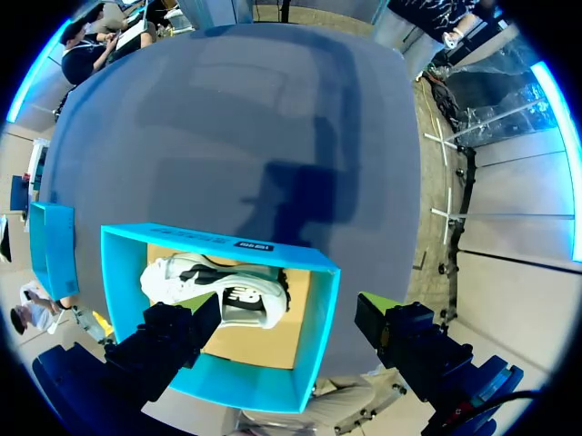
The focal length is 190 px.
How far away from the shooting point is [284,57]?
1.147ft

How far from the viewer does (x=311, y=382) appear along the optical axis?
0.22 m

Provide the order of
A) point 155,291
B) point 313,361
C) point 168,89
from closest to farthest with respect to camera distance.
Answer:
point 313,361 < point 155,291 < point 168,89

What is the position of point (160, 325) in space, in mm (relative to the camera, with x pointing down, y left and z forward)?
(41, 51, 55)

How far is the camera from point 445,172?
1.18 m

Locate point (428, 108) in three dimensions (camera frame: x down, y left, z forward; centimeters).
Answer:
(-103.9, -127.0, 117.7)

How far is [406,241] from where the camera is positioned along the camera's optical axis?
0.37m

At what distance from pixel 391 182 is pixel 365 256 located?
0.553ft

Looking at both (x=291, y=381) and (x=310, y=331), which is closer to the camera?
(x=310, y=331)

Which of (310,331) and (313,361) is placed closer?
(313,361)

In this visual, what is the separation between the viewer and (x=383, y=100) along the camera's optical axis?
363 mm

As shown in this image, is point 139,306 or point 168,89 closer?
point 139,306

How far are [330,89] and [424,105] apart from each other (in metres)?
1.58

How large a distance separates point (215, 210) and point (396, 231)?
1.213ft

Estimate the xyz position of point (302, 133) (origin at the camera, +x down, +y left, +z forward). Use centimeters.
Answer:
(-17.8, -2.5, 35.4)

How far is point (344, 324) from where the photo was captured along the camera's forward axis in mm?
362

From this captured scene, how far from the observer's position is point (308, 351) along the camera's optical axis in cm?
26.4

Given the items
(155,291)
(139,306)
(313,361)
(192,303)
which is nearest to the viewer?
(192,303)

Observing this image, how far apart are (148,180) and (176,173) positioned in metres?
0.08

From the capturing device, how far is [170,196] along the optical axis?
1.126ft

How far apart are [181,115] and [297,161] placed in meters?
0.29

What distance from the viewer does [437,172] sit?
1176 millimetres

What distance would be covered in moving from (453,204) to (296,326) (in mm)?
1644
